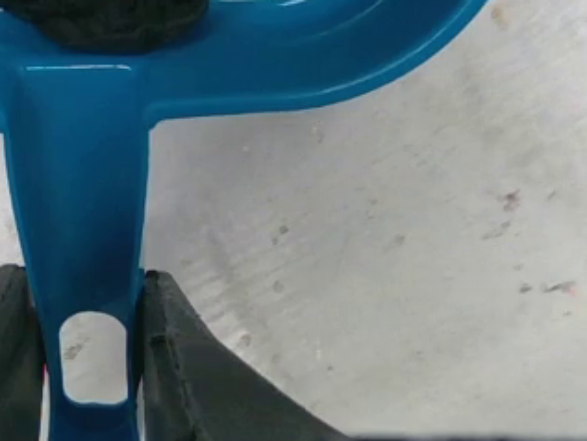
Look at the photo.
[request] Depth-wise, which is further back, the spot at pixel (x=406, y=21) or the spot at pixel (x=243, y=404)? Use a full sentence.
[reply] Comparing how far the spot at pixel (x=406, y=21) and the spot at pixel (x=243, y=404) are from the camera, the farther is the spot at pixel (x=406, y=21).
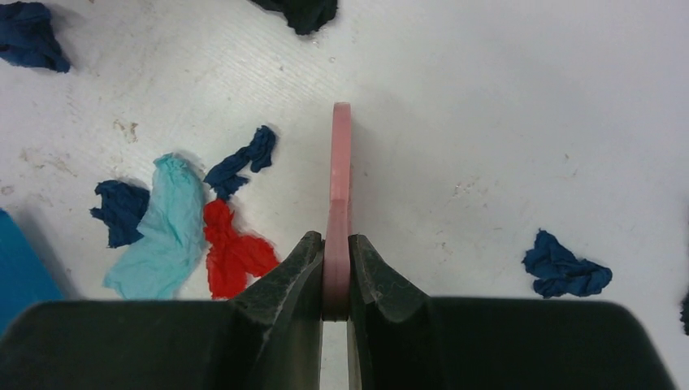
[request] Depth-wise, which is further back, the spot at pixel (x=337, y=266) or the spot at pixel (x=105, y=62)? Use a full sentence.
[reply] Comparing how far the spot at pixel (x=337, y=266) and the spot at pixel (x=105, y=62) are from the camera, the farther is the spot at pixel (x=105, y=62).
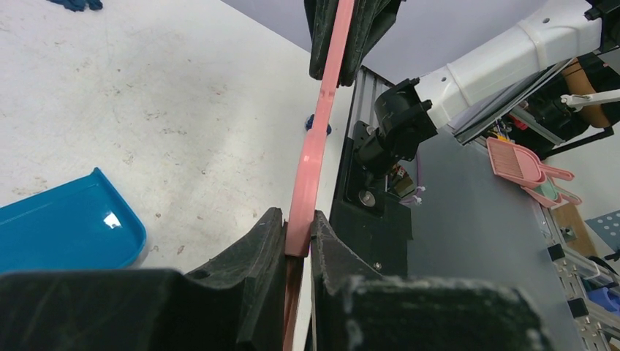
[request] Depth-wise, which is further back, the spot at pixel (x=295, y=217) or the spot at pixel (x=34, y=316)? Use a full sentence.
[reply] Comparing how far the spot at pixel (x=295, y=217) and the spot at pixel (x=34, y=316) are from the camera, the farther is the spot at pixel (x=295, y=217).
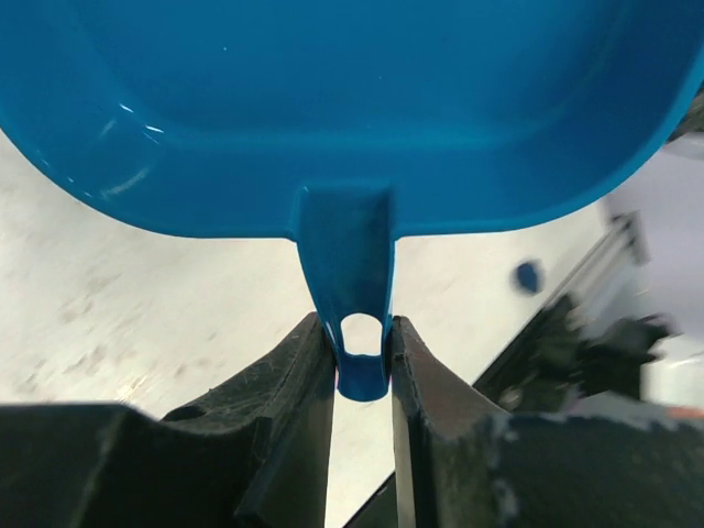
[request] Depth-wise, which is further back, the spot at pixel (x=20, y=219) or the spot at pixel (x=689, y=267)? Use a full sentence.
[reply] Comparing how far the spot at pixel (x=20, y=219) and the spot at pixel (x=689, y=267) are from the camera, the farther is the spot at pixel (x=689, y=267).
